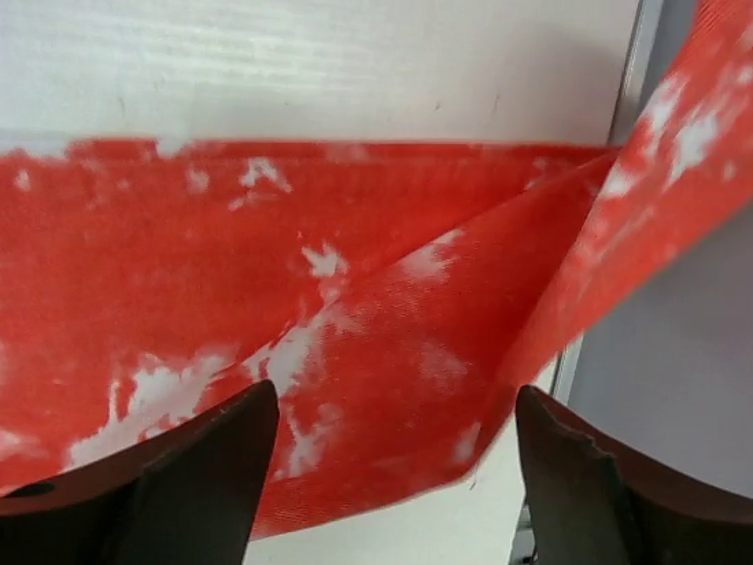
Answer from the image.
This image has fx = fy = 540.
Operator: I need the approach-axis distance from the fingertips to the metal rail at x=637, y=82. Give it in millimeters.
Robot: 138
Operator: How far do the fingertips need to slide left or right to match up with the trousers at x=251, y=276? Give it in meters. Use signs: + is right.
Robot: -0.057
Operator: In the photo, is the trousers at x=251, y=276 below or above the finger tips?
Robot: Above
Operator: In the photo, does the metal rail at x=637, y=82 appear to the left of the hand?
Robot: No
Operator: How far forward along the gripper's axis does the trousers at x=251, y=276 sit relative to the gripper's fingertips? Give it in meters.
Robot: 0.065
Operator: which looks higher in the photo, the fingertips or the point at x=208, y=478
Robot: The fingertips
